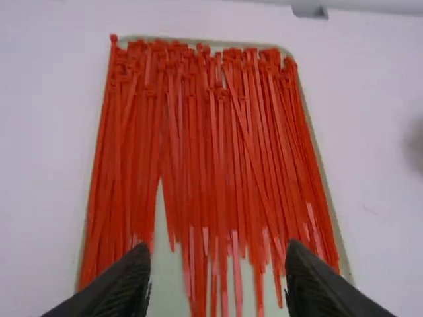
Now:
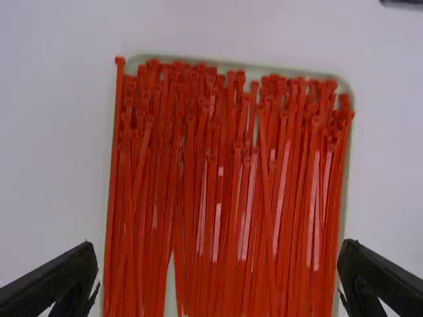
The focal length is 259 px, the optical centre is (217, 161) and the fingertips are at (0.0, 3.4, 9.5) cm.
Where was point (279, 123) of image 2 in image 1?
[241, 75]
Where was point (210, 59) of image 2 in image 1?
[182, 38]
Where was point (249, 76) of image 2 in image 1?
[213, 49]
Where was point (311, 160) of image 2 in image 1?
[273, 95]
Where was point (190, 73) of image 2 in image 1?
[167, 47]
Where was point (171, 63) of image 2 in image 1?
[153, 42]
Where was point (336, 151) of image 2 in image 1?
[291, 87]
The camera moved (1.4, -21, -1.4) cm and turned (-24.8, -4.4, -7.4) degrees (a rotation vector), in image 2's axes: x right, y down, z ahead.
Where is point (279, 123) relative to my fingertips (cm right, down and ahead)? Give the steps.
In image 1: (241, 75)
Lens distortion: small
With the camera's turn undone = (241, 75) rotated by (24.8, 4.4, 7.4) degrees = (295, -77)
Shift in y = -77 - 123 = -200 px
Pixels from centre = -77 - 161 = -238 px
Depth = (focal length * move down - pixels from centre * move ahead) / shift = (259 * (-21) - (-238) * (-1.4)) / (-200) = (-5439 - 333.2) / (-200) = -5772.2 / (-200) = 28.9 cm
Right of the camera = (x - centre x) * depth / focal length = (279 - 217) * 28.9 / 259 = 6.9 cm
Down from the camera = (y - centre y) * depth / focal length = (123 - 161) * 28.9 / 259 = -4.2 cm
From the fingertips = (right, down, depth) - fingertips = (6.9, -4.2, 28.9) - (0.0, 3.4, 9.5) = (6.9, -7.6, 19.4) cm
Between the fingers? no
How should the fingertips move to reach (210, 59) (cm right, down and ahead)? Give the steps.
In image 1: (182, 38)
Lens distortion: small
With the camera's turn undone = (182, 38) rotated by (24.8, 4.4, 7.4) degrees = (224, -152)
Shift in y = -152 - 59 = -211 px
Pixels from centre = -152 - 161 = -313 px
Depth = (focal length * move down - pixels from centre * move ahead) / shift = (259 * (-21) - (-313) * (-1.4)) / (-211) = (-5439 - 438.2) / (-211) = -5877.2 / (-211) = 27.9 cm
Right of the camera = (x - centre x) * depth / focal length = (210 - 217) * 27.9 / 259 = -0.8 cm
Down from the camera = (y - centre y) * depth / focal length = (59 - 161) * 27.9 / 259 = -11.0 cm
From the fingertips = (right, down, depth) - fingertips = (-0.8, -11.0, 27.9) - (0.0, 3.4, 9.5) = (-0.8, -14.4, 18.4) cm
Between the fingers? no
